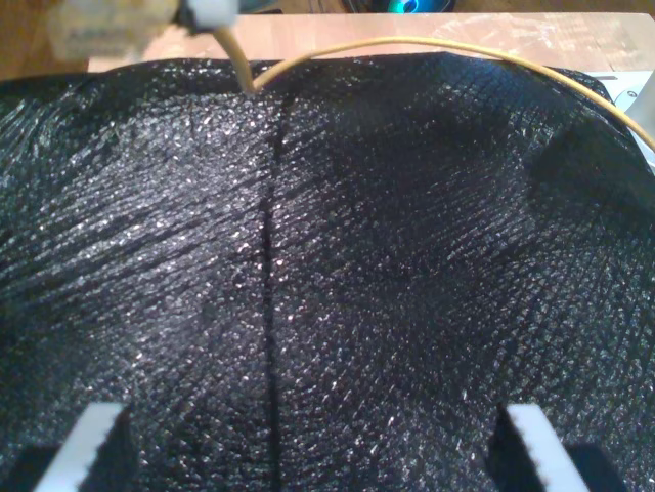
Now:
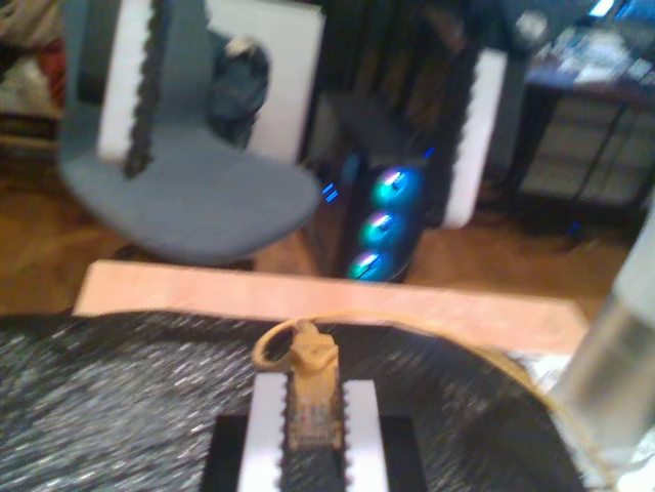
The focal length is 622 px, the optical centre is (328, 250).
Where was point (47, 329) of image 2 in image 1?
[55, 90]
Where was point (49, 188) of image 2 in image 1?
out of view
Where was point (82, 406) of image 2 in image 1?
[109, 167]
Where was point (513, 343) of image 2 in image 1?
[583, 63]
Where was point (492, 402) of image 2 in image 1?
[562, 125]
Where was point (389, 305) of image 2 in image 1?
[437, 34]
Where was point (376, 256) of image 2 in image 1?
out of view
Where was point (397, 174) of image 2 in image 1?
out of view
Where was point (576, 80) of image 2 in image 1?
out of view
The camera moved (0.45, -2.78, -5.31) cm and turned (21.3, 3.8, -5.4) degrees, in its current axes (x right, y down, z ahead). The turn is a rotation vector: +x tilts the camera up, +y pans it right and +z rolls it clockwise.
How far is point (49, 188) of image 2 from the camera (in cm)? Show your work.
In image 1: out of view, so can't triangulate
Depth by eye ≈ 211.6 cm
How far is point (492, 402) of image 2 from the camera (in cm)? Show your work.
In image 1: (562, 125)
Lens distortion: small
Without the rotation = (562, 125) rotated by (-21.3, -3.8, 5.4) degrees = (516, 379)
Shift in x = 516 − 492 = 24 px
Pixels from centre = 516 − 328 = 188 px
Depth = (focal length × move right − pixels from centre × move ahead) ÷ shift = (622 × 0.45 − 188 × (-5.31)) ÷ 24 = (279.9 − (-998.28)) ÷ 24 = 1278.18 ÷ 24 = 53.3 cm
